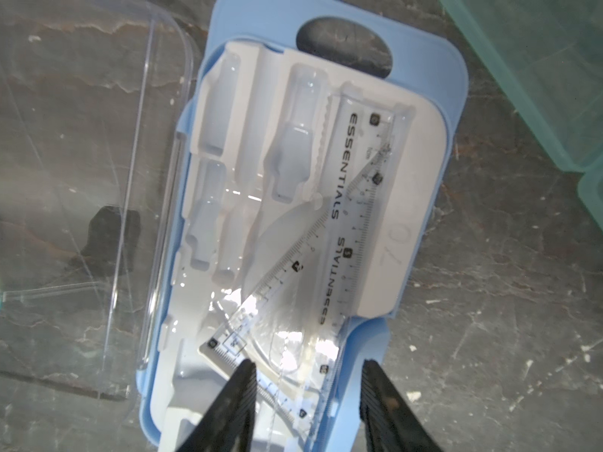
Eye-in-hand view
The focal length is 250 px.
Still short of the ruler after the jaws advance 4 centimetres straight ahead? (yes/no)
No.
